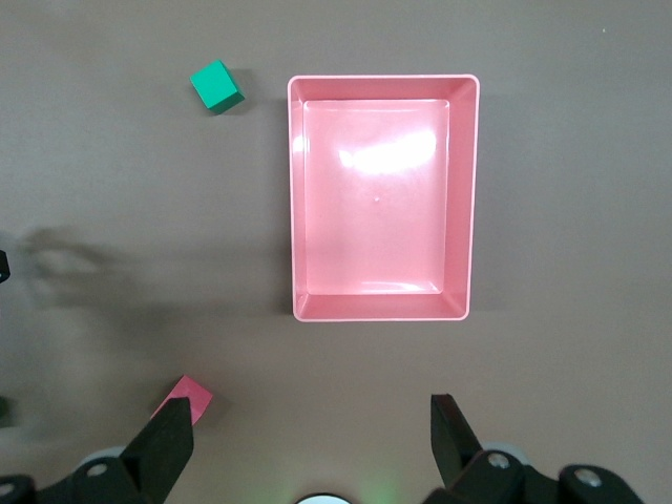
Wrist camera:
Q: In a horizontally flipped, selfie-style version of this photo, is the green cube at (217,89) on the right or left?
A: right
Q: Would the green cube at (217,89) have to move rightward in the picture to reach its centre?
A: yes
